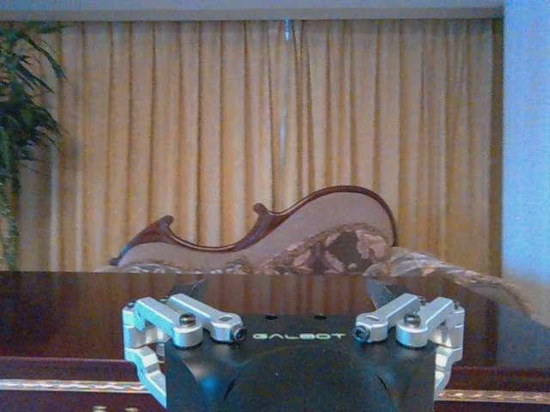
Ranking pixel x=255, y=64 and the tabletop at pixel x=78, y=300 by depth, the farther comes out as pixel x=255, y=64.
Going straight from pixel x=290, y=80 to the tabletop at pixel x=78, y=300 covers 2.28 m.
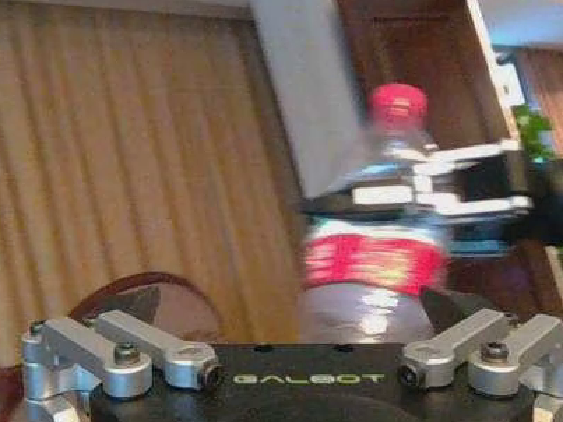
Going straight from pixel x=326, y=126 to pixel x=287, y=164 covers 0.70 m.
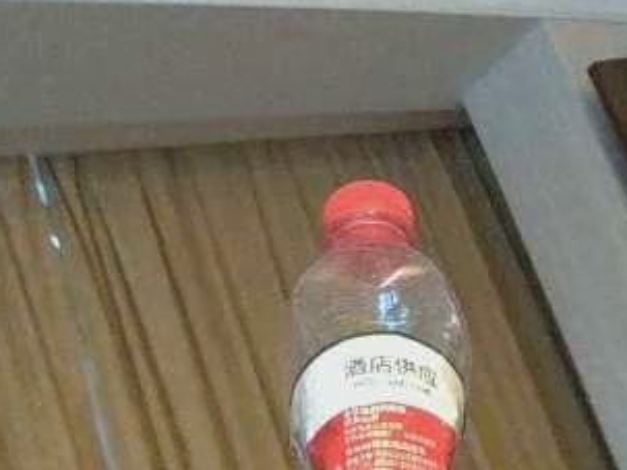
Going straight from pixel x=56, y=295 to pixel x=617, y=419 covers 1.71 m.
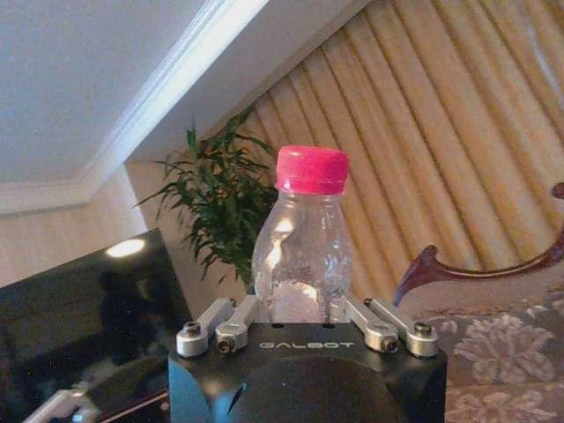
Going straight from pixel x=400, y=293 to pixel x=21, y=112 covers 2.41 m.
